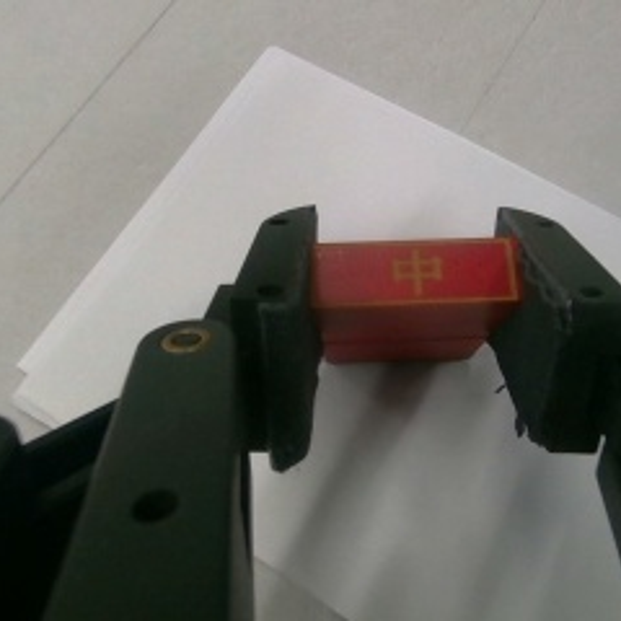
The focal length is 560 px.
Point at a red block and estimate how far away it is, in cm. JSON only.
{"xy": [415, 298], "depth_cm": 7.9}
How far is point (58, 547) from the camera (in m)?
0.065
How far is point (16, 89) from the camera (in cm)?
15.2
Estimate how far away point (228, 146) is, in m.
0.144
